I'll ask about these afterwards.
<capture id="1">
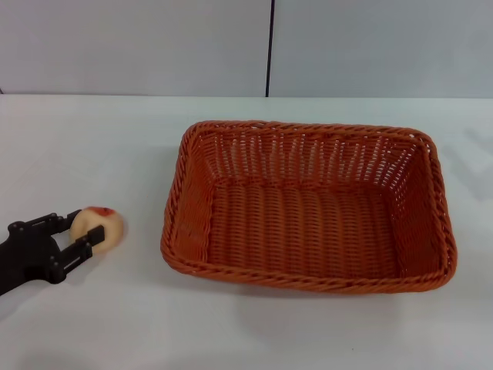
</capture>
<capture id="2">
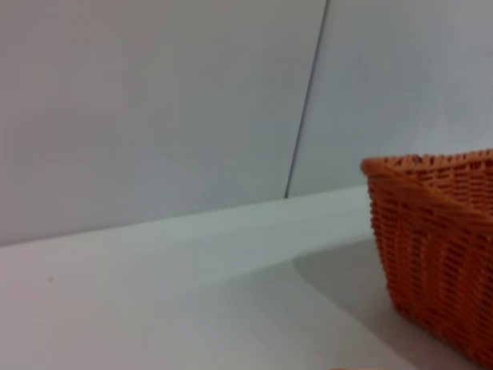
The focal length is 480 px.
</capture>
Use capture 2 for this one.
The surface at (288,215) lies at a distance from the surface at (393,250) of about eight inches.
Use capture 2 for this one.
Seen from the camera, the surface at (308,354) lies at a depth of fifteen inches.
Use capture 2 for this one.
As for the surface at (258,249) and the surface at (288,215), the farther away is the surface at (288,215).
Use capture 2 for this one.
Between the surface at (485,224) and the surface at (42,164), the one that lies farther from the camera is the surface at (42,164).
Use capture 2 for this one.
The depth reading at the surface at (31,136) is seventeen inches.
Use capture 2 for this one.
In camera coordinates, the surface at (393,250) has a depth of sixteen inches.
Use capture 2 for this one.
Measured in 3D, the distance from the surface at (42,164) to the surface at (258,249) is nine inches.
